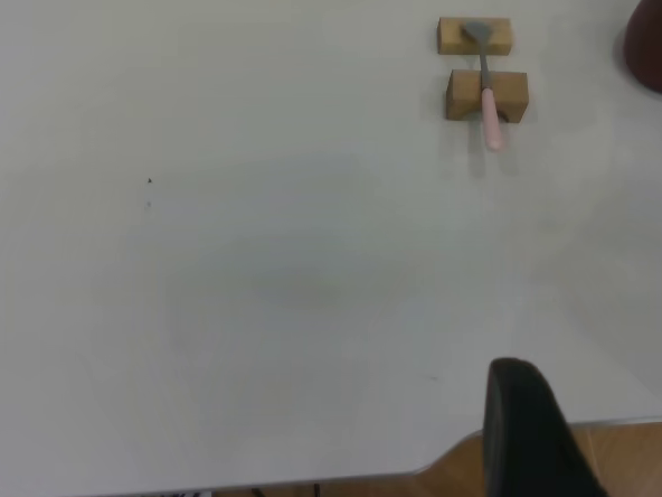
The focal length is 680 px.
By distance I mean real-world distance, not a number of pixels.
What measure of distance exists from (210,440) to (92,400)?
84 mm

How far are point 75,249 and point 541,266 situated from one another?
0.34 m

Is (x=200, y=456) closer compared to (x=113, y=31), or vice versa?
(x=200, y=456)

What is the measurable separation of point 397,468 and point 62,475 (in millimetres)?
212

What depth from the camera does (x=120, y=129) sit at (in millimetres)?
548

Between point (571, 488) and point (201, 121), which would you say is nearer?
point (571, 488)

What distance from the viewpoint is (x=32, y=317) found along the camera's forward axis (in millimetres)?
483

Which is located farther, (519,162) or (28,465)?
(519,162)

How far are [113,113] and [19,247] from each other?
0.422 ft

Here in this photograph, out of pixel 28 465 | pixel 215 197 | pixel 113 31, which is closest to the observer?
pixel 28 465

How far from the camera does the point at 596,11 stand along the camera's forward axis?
60.3 centimetres

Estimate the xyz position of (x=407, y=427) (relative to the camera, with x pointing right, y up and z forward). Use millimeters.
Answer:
(51, -118, 452)

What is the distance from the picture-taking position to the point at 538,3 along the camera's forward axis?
1.992 feet

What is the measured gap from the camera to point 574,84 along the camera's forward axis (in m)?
0.57

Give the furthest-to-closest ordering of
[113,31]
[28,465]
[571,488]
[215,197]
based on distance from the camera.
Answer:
[113,31] > [215,197] > [28,465] > [571,488]

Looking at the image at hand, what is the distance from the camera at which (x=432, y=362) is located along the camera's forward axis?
0.47 m

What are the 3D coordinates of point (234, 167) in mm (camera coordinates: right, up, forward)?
(-75, 63, 535)

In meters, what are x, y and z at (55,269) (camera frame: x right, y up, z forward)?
(-0.197, -0.015, 0.499)

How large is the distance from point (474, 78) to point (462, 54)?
5.2 centimetres

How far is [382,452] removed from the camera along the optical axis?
17.53 inches

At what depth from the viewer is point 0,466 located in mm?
442

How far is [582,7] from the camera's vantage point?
0.61 meters

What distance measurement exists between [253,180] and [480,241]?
0.587ft
